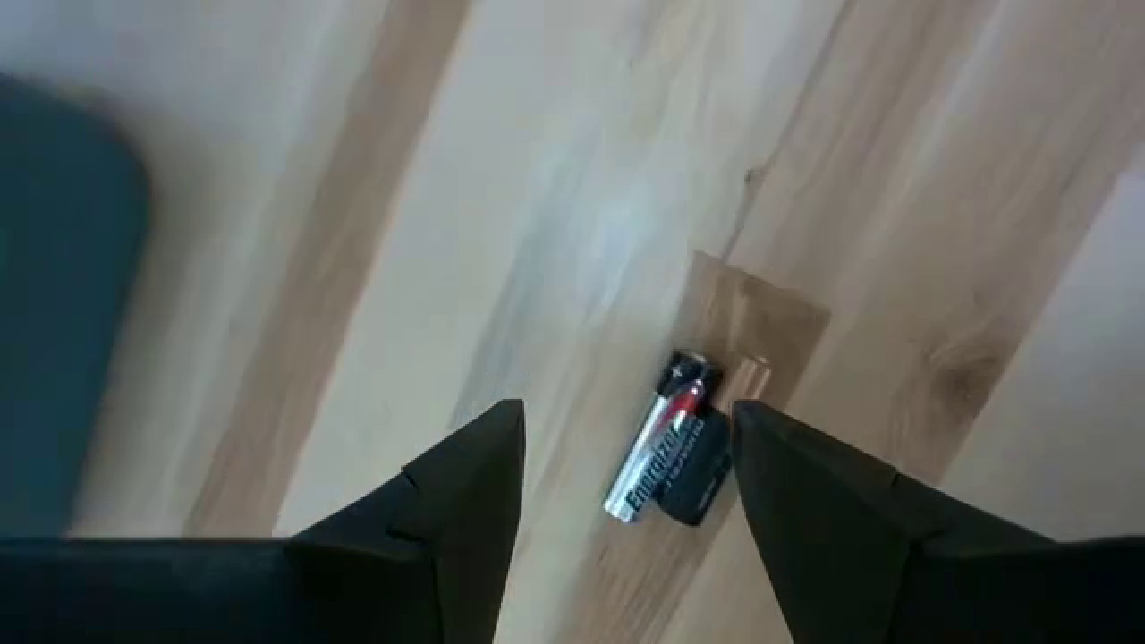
[request] What length does the battery near <689, 376> have? [metres]
[reply] about 0.050 m
[request] What does the battery near <689, 376> measure across? [metres]
[reply] about 0.012 m
[request] So how far away from us is the battery near <689, 376> in this picture? [metres]
[reply] about 0.153 m
